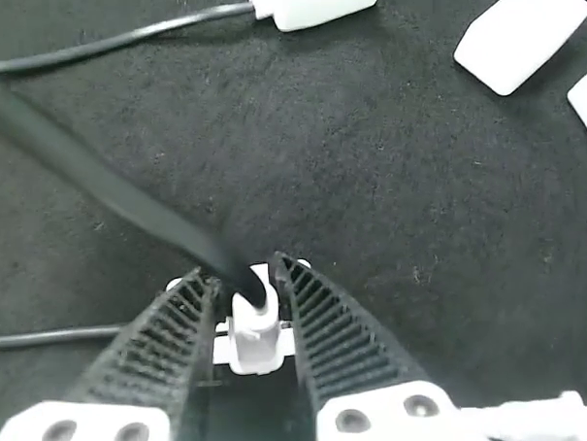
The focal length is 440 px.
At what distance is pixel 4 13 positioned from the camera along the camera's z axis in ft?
0.64

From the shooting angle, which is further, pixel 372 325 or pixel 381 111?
pixel 381 111

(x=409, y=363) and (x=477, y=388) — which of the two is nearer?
(x=409, y=363)

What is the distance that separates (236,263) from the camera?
0.285 feet

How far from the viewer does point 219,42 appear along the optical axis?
19.1 centimetres

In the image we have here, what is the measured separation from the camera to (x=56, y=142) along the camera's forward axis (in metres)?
0.06

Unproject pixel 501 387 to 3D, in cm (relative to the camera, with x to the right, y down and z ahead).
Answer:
(7.0, 5.6, 15.3)

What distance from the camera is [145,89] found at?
18.4 cm

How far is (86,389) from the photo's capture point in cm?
7.8

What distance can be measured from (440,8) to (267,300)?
163mm

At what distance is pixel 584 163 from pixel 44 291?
0.696 feet

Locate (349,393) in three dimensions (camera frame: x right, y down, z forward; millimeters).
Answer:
(10, 31, 80)

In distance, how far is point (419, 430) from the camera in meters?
0.07

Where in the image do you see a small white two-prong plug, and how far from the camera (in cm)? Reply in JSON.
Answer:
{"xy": [252, 324], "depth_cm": 10.5}

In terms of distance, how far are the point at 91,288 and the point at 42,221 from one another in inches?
1.33

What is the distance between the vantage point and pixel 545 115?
0.598 ft

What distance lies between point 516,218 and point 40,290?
17.9 cm

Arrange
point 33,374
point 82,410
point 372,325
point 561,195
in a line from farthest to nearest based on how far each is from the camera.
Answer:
point 561,195 > point 33,374 > point 372,325 > point 82,410
